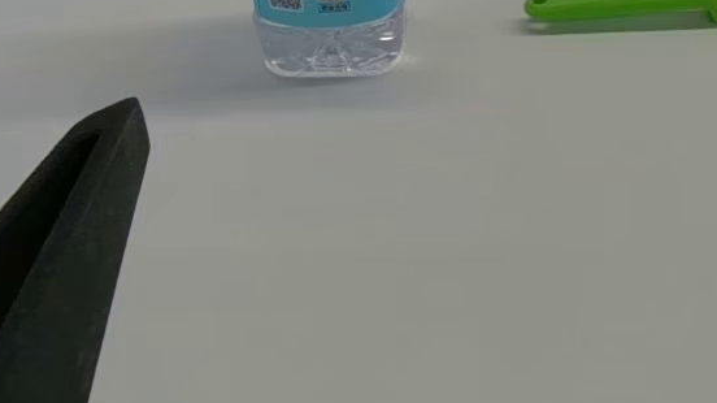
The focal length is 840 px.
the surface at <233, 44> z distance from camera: 350 millimetres.
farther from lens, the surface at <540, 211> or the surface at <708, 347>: The surface at <540, 211>.
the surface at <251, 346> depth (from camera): 234 millimetres.
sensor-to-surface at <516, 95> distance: 304 millimetres.
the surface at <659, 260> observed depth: 239 millimetres.
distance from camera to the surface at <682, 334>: 220 millimetres.
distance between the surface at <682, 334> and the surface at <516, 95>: 116 millimetres.
